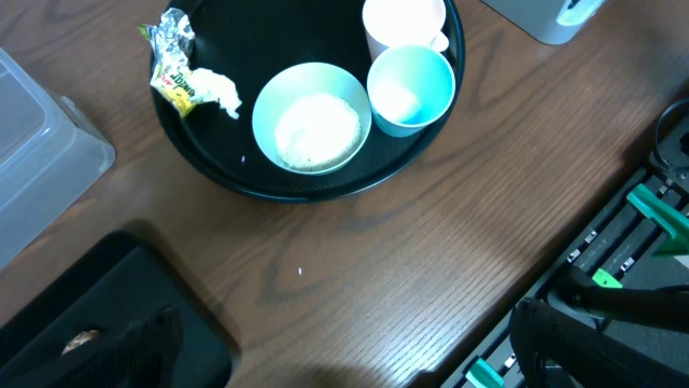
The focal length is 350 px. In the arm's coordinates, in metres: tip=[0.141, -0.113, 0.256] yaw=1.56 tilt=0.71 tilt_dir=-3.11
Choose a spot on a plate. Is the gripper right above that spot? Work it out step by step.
Plate: pixel (259, 37)
Where the gripper would land: (355, 293)
Error right in the picture ≈ -0.117 m
Error up in the picture ≈ 0.299 m
Picture right, in the arm's axes = (cos(yaw), sin(yaw)) = (cos(1.56), sin(1.56)) = (0.011, 1.000)
Picture up, in the arm's axes = (-sin(yaw), cos(yaw)) = (-1.000, 0.011)
Move = error right × picture right + error up × picture up = -0.117 × (0.011, 1.000) + 0.299 × (-1.000, 0.011) = (-0.300, -0.114) m
Goal = tip + move = (0.141, -0.113) + (-0.300, -0.114) = (-0.159, -0.227) m
Length of the move = √((-0.300)² + (-0.114)²) = 0.321 m
Lined up (within 0.02 m)? 0.321 ≥ 0.02, so no
